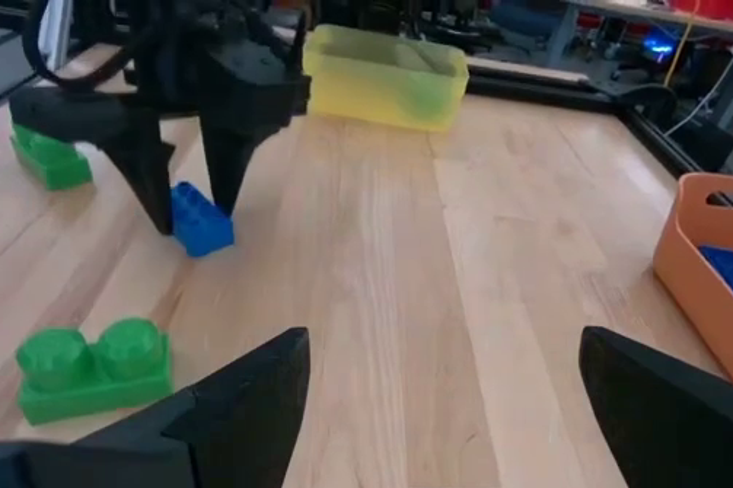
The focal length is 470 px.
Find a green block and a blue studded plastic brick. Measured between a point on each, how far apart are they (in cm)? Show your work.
Green block: at (86, 378), depth ≈ 22.1 cm
Blue studded plastic brick: at (203, 230), depth ≈ 32.1 cm
Gap across the image ≈ 7.8 cm
Depth gap = 32.1 − 22.1 = 10.0 cm
Straight-line distance = √(gap across the image² + depth gap²) = √(7.8² + 10.0²) = 12.7 cm
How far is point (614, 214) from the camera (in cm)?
46.6
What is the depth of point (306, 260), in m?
0.341
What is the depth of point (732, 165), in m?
2.826
